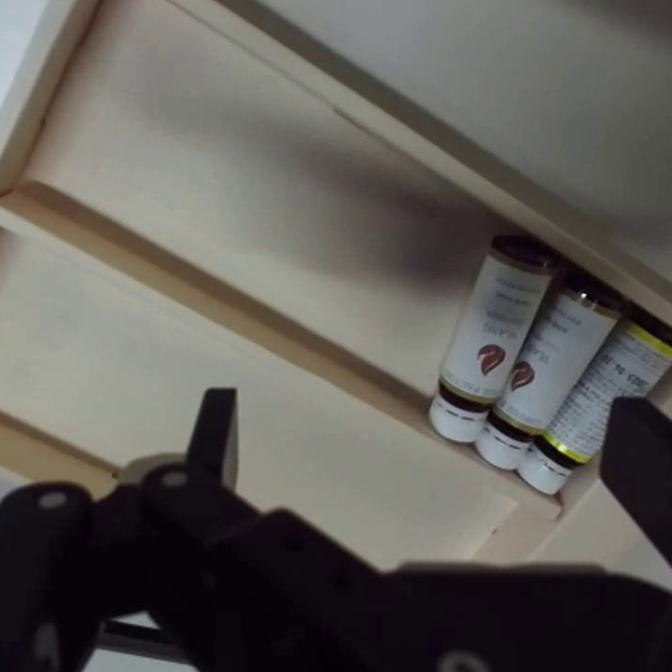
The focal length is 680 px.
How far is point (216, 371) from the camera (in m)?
0.263
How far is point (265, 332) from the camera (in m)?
0.255
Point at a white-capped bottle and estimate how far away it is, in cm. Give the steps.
Pixel: (639, 353)
Edges: (531, 484), (663, 324)
Size in pixels = √((663 - 531)² + (484 - 324)²) = 207 px
True size ≈ 7.9 cm
Distance = focal length · true size / size in pixels = 680 · 7.9 / 207 = 26.0 cm
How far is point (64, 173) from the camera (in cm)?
22.9
